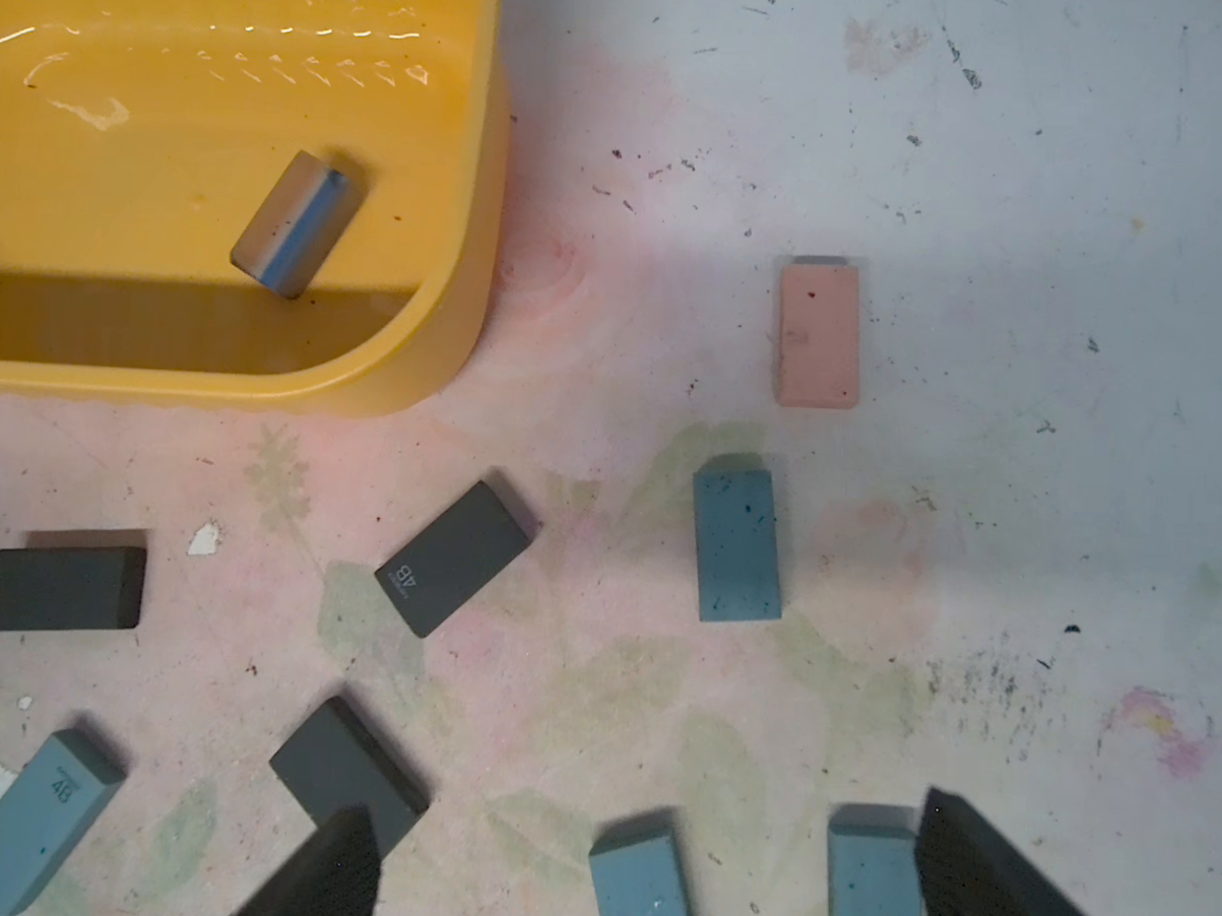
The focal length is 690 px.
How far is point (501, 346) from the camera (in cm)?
24.2
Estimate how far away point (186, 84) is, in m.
0.265
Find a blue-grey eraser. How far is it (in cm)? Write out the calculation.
Location: (56, 799)
Opposite edges: (3, 797), (72, 849)
Apparent span = sqrt((72 - 3)^2 + (849 - 797)^2) = 86 px
Real span: about 2.7 cm
Depth = focal length * real span / apparent span = 690 * 2.7 / 86 = 21.7 cm
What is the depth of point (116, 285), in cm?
24.9
